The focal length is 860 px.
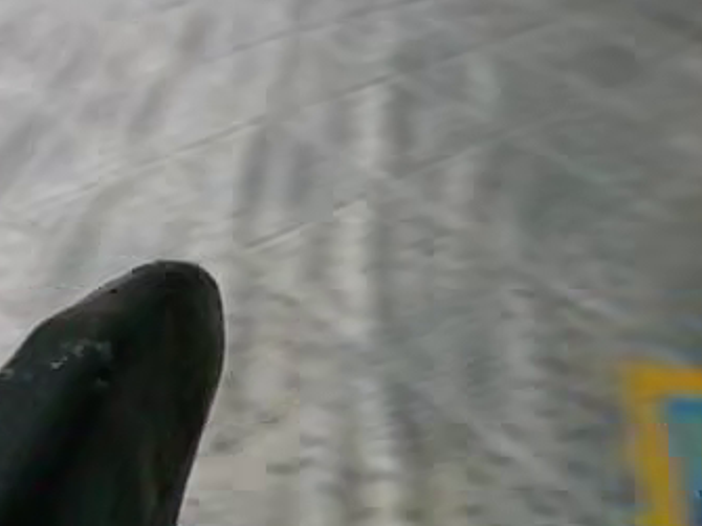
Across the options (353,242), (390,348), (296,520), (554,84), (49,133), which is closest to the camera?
(296,520)

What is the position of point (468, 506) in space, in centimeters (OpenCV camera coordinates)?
(4.4, 9.1, 31.6)

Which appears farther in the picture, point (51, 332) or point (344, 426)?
point (344, 426)

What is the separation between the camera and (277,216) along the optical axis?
0.46 meters

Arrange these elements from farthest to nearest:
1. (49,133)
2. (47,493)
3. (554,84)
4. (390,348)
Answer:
(554,84), (49,133), (390,348), (47,493)

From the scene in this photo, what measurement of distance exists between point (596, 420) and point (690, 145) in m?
0.26

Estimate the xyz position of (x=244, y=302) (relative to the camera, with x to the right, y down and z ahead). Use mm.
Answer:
(-49, 19, 404)

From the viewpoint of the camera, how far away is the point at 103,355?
7.4cm

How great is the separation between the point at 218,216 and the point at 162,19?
0.26m

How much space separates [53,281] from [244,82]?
0.22 m

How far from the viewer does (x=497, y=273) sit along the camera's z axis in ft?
1.39

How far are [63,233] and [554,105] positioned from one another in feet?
1.04

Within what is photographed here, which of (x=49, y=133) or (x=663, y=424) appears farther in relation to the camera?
(x=49, y=133)

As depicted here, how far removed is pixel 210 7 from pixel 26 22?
0.13 meters

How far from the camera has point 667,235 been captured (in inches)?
17.86

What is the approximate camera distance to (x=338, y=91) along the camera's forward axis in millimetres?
570

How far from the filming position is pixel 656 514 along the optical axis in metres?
0.31

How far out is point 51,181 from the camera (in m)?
0.48

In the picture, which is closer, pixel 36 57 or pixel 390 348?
pixel 390 348

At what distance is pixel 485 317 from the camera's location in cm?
39.8

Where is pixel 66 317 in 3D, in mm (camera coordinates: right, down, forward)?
(-26, 5, 81)

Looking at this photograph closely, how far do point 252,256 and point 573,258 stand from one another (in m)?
0.16

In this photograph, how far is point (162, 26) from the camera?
2.125 feet
